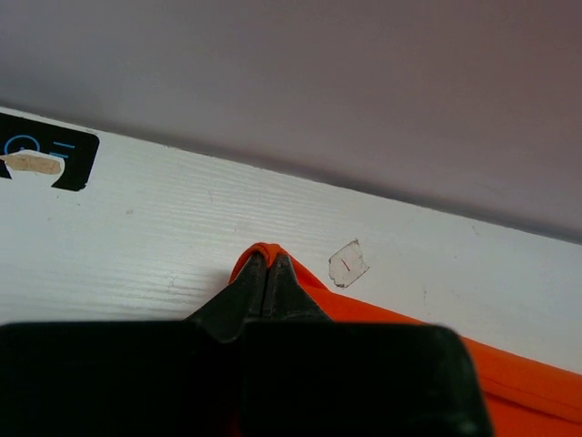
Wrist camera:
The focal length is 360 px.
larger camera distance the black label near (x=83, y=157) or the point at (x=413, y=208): the point at (x=413, y=208)
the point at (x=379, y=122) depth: 18.1 cm
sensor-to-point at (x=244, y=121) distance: 18.9 cm
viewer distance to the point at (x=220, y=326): 7.5 cm
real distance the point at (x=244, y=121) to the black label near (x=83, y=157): 8.8 cm
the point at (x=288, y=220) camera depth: 21.7 cm
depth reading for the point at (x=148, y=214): 19.2 cm
